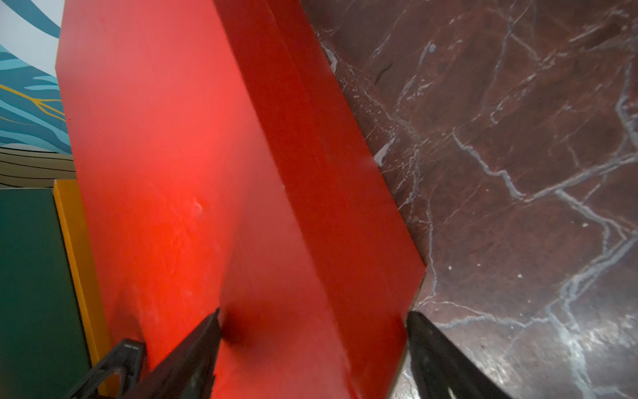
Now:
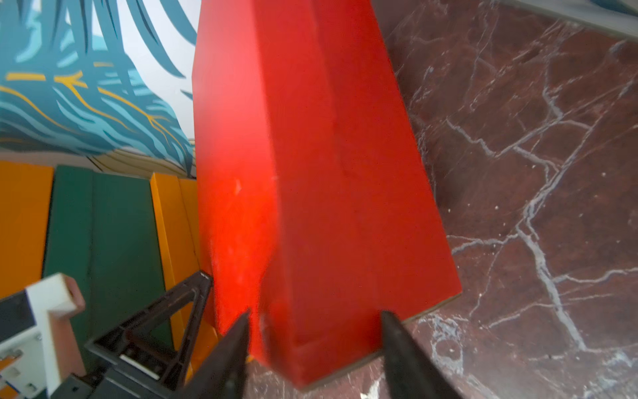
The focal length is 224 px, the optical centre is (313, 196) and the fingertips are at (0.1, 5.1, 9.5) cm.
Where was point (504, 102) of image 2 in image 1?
[548, 115]
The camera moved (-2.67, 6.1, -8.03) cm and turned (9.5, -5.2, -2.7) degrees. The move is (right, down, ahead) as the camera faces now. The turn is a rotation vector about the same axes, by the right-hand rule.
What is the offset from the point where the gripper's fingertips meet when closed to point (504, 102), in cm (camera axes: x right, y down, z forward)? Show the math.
In image 1: (548, 115)
Lens distortion: small
Corrected for the turn = (548, 115) rotated by (-9.5, 5.2, 2.7) degrees = (586, 161)
Parallax in x = 586 - 504 = 82 px
Pixels from centre = 586 - 313 = 273 px
Depth = (focal length × move right - pixels from centre × move ahead) / parallax = (224 × (-2.67) - 273 × (-8.03)) / 82 = (-598.08 - (-2192.19)) / 82 = 1594.11 / 82 = 19.4 cm
Right of the camera ≈ 16.6 cm
Down from the camera ≈ -7.6 cm
Offset = (right, down, depth) - fingertips = (16.6, -7.6, 19.4) - (0.1, 5.1, 9.5) = (16.5, -12.7, 9.9) cm
Would the fingertips close on that exact spot? no
